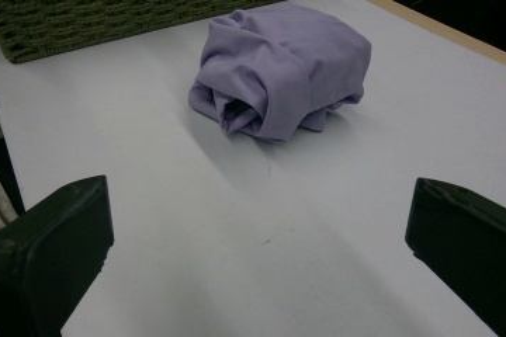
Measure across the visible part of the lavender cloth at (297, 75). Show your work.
True size ≈ 13.0 cm
Opposite edges: (202, 57), (362, 88)
Size in pixels = √((362 - 202)² + (88 - 57)²) = 163 px
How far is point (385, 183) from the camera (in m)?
0.23
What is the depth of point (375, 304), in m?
0.17
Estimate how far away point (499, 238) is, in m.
0.06
